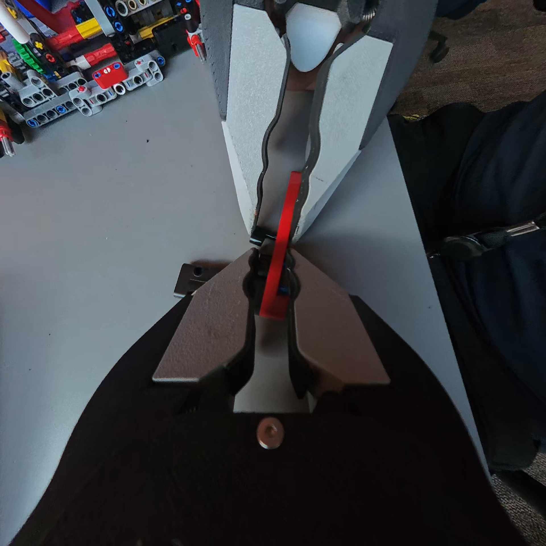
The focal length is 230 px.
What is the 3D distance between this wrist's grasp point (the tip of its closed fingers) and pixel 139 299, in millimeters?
95

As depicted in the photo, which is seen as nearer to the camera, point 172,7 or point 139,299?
point 139,299

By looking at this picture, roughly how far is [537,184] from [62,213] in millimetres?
350

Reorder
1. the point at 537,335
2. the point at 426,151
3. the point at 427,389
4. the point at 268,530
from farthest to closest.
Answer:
1. the point at 426,151
2. the point at 537,335
3. the point at 427,389
4. the point at 268,530

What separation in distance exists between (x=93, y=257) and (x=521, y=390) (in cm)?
38.4

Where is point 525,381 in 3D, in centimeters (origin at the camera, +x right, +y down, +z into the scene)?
(22.5, 9.6, 20.4)

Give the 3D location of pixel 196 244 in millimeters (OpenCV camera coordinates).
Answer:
(-54, -20, 160)

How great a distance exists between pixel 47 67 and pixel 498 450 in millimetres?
540

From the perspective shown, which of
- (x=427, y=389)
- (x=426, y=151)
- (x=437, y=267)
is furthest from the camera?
(x=426, y=151)

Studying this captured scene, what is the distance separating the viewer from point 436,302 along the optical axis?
143 mm

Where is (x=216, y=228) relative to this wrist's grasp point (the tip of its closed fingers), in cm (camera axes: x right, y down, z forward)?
(-4.0, -1.7, 1.0)

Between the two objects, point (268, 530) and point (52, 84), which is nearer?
point (268, 530)

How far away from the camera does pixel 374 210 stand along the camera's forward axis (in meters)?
0.16

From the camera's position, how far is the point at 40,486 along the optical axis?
131 millimetres

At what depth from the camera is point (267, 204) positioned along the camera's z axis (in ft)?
0.54

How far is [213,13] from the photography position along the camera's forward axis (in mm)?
93

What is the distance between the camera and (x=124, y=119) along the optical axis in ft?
0.61

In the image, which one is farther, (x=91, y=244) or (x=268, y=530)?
(x=91, y=244)

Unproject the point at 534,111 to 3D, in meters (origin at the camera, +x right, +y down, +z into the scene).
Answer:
(0.223, -0.138, 0.195)

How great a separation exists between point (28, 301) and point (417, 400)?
226 mm

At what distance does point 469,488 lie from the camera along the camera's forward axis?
45mm

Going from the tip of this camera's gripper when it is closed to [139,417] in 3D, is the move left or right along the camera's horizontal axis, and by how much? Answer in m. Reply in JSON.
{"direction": "left", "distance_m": 0.032}

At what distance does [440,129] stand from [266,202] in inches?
10.36

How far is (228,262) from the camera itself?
15.6 cm

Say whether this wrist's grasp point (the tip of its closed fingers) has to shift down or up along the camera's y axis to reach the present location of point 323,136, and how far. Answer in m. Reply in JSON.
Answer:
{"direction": "up", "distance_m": 0.053}

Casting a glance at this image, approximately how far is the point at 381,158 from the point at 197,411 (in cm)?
18.9

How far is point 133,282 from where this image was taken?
15.6cm
